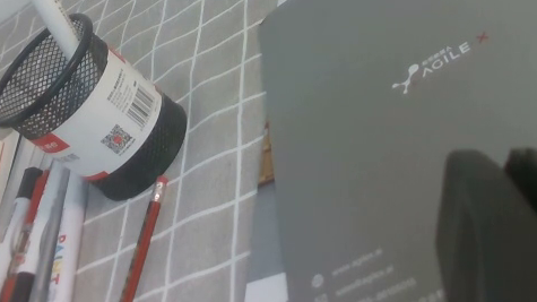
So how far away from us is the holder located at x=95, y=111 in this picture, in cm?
39.3 centimetres

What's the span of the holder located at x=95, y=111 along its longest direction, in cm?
11.8 centimetres

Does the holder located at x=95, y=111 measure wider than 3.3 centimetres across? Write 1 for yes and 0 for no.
1

